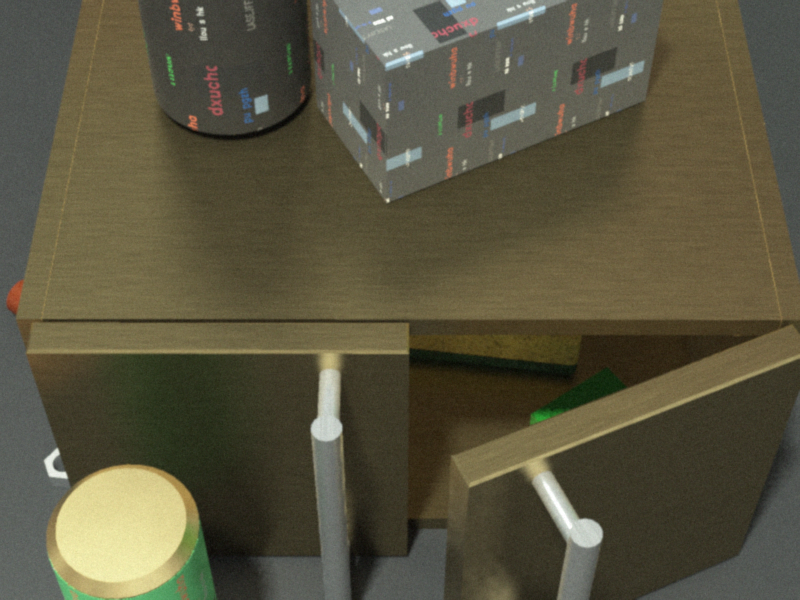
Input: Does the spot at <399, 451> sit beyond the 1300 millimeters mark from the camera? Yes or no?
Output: No.
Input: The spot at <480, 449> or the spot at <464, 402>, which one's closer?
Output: The spot at <480, 449>.
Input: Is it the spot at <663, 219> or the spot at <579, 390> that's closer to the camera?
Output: The spot at <663, 219>.
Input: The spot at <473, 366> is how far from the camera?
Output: About 701 millimeters.
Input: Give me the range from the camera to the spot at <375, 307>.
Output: About 540 millimeters.
